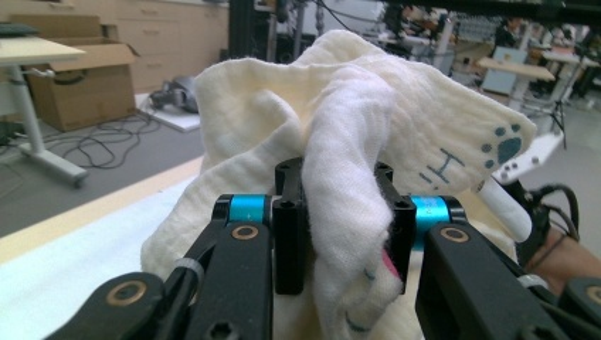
Relative to the camera, pixel <184, 112> sits at a depth of 2.5m.
Relative to the camera, pixel <169, 75> sits at a depth of 2.9m.
Relative to the camera, pixel <95, 156> sits at a depth of 1.8m.
